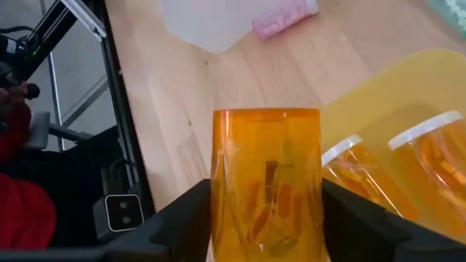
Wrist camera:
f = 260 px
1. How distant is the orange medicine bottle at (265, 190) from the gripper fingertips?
Close to 1.0 in.
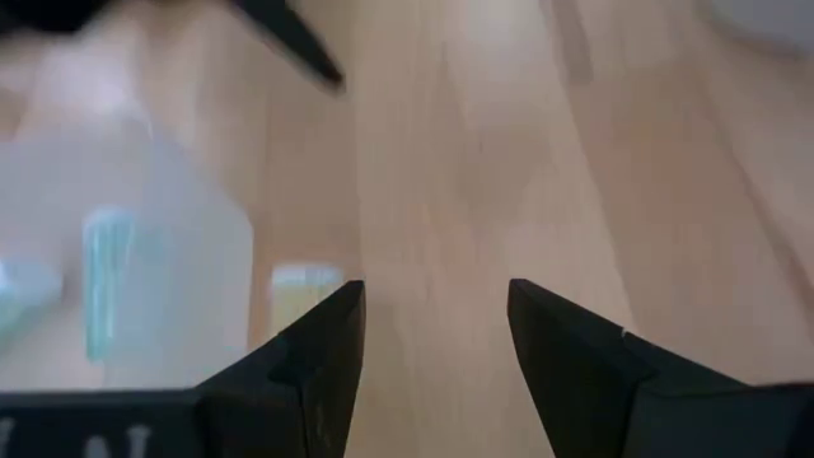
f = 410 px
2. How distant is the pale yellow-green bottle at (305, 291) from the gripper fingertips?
Close to 3.2 in.
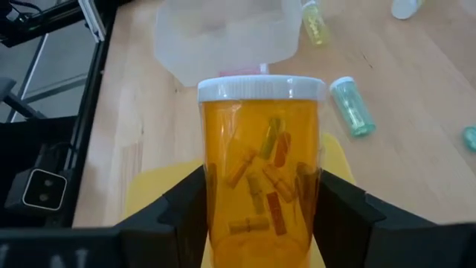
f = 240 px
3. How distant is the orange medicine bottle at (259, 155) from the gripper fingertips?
Close to 1.4 in.
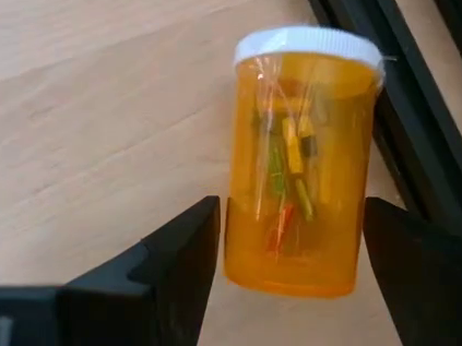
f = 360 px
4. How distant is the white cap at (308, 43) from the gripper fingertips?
Close to 2.0 in.
